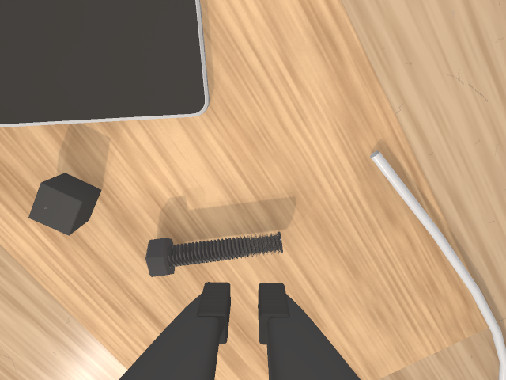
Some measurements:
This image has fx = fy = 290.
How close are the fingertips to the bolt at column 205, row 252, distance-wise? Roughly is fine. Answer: 10 centimeters
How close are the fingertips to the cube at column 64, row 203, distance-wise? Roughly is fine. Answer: 14 centimeters
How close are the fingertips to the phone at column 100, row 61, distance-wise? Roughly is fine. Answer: 16 centimeters
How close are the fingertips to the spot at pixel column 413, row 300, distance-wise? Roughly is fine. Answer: 19 centimeters
